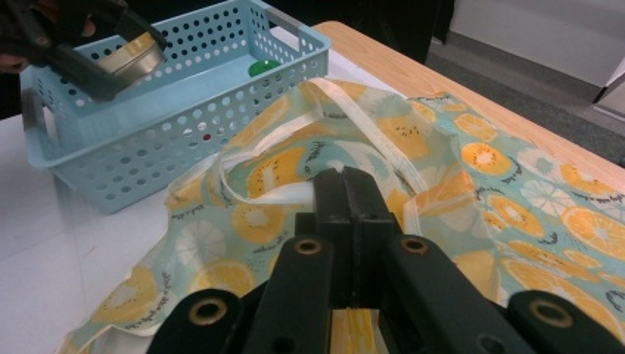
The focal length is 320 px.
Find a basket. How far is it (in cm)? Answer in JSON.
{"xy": [120, 145], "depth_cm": 27.0}
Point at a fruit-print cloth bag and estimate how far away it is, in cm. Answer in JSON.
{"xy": [522, 217], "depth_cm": 27.9}
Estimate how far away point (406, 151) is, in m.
0.168
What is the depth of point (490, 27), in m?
1.571
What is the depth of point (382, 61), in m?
0.508
